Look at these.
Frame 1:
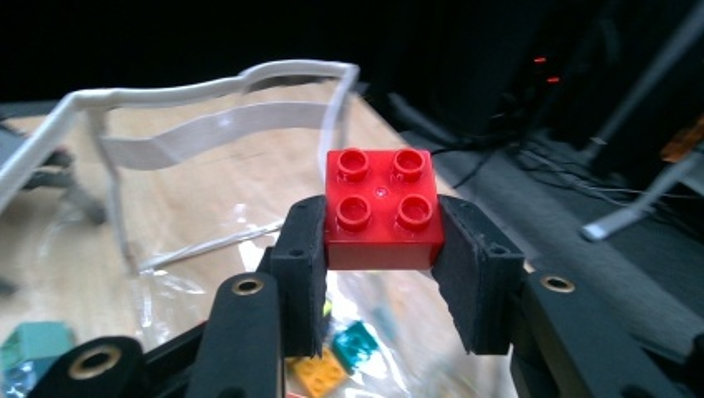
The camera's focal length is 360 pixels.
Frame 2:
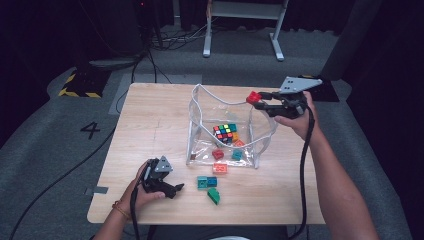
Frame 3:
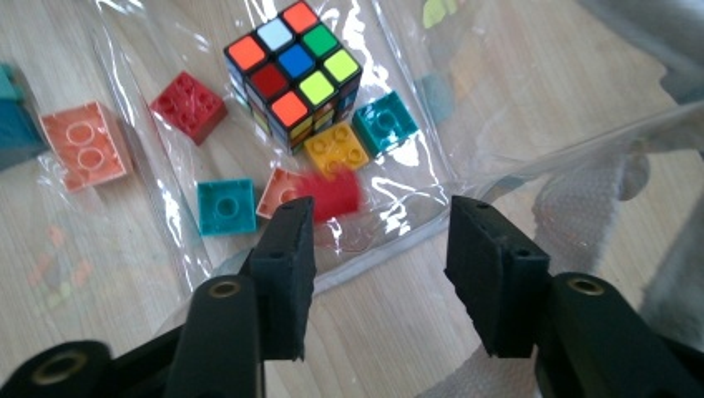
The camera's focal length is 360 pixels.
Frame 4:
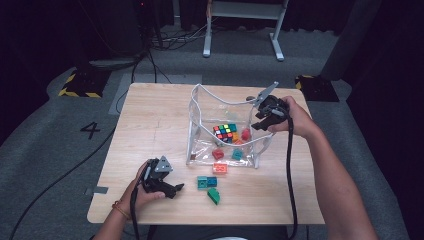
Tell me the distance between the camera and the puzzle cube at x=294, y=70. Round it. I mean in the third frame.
I'd say 8 inches.

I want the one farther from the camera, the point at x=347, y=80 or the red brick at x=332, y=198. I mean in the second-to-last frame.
The more distant is the red brick at x=332, y=198.

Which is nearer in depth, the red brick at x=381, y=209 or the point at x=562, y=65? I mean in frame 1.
I'd say the red brick at x=381, y=209.

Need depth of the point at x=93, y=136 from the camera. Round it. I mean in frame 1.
It's 8 inches away.

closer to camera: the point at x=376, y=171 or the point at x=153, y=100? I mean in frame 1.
The point at x=376, y=171 is nearer.

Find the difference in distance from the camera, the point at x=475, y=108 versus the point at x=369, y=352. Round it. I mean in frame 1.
It's 52 inches deeper.

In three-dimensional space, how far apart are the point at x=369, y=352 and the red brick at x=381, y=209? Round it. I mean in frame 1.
They're about 10 inches apart.

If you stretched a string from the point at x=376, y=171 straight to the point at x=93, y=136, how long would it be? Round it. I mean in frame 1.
It's about 7 inches.

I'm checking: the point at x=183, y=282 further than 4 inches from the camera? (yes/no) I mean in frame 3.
Yes

